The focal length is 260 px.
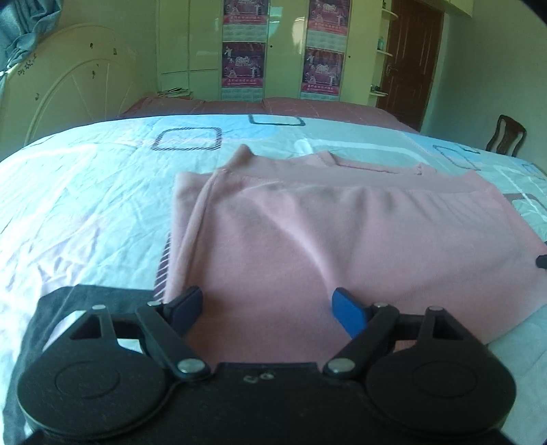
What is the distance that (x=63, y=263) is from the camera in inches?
6.42

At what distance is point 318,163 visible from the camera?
318 mm

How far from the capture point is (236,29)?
68.01 inches

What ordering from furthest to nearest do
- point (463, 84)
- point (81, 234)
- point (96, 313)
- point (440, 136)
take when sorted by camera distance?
point (440, 136) → point (463, 84) → point (81, 234) → point (96, 313)

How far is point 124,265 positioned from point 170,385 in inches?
5.90

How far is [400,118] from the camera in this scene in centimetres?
283.7

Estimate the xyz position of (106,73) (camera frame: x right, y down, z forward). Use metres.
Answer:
(-0.895, -0.881, 0.997)

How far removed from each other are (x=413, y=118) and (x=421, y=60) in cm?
86.9

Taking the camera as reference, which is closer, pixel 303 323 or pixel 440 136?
pixel 303 323

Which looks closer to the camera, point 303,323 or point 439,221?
point 303,323

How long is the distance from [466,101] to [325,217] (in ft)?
11.121

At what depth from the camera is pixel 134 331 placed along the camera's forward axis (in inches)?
3.44

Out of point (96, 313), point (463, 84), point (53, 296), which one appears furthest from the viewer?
point (463, 84)

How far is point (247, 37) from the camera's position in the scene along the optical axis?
1.790 metres

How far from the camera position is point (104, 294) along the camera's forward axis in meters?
0.150

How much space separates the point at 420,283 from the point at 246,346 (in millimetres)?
136

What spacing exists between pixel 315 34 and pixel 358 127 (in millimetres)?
2083

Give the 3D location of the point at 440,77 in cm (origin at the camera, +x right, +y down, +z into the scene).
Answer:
(236.4, -212.1, 239.6)

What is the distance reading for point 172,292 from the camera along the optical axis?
0.482 feet

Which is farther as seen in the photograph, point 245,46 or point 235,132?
point 245,46

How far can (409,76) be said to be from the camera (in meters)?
2.460

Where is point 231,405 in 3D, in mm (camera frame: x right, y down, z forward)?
(-8, 38, 47)

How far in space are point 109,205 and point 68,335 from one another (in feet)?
0.667
